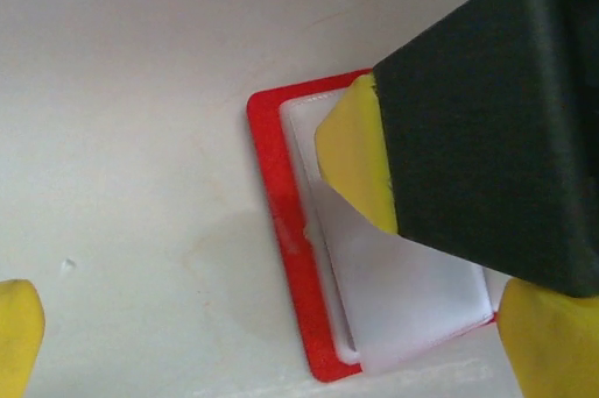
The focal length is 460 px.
**Question:** Please estimate the fingertips' distance from the card holder at pixel [284, 203].
**Answer:** 3.0 inches

